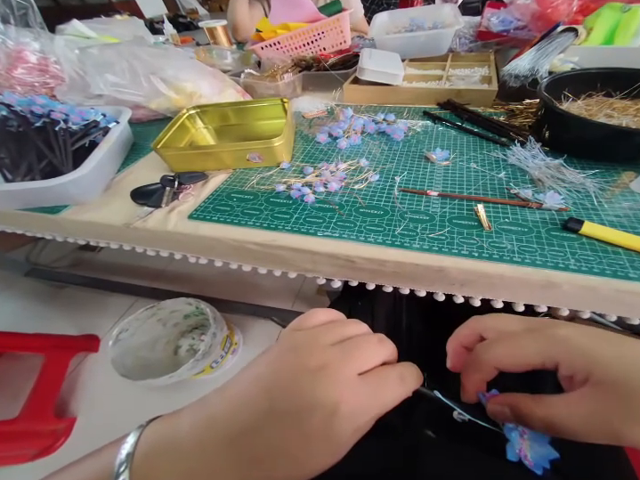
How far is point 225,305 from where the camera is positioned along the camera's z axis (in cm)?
108.2

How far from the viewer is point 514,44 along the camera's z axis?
1.962 ft

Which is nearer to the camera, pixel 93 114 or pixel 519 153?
pixel 519 153

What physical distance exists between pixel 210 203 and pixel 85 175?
0.174 m

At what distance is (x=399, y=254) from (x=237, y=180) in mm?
278

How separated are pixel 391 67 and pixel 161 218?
0.529 meters

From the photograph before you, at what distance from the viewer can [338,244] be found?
309mm

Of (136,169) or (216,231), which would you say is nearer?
(216,231)

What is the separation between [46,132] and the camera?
1.347ft

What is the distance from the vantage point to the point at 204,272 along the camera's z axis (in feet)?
4.235

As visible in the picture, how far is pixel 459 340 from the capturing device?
7.72 inches

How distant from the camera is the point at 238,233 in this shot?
34.1 cm

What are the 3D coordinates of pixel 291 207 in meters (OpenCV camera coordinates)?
(-0.036, -0.058, 0.367)

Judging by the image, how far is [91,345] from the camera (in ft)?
3.705

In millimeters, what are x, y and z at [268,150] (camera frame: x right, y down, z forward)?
(-74, -174, 403)

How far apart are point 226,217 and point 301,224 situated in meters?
0.101

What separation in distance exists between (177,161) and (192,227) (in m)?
0.177

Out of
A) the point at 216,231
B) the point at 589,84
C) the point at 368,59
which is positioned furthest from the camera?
the point at 368,59

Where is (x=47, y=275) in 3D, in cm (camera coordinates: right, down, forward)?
(-109.4, 18.2, 123.3)

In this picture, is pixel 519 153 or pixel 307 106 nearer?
pixel 519 153

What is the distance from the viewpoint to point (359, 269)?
329 millimetres

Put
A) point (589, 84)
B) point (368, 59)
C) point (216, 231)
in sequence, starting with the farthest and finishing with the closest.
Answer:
point (368, 59)
point (589, 84)
point (216, 231)

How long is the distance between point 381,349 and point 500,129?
19.96 inches
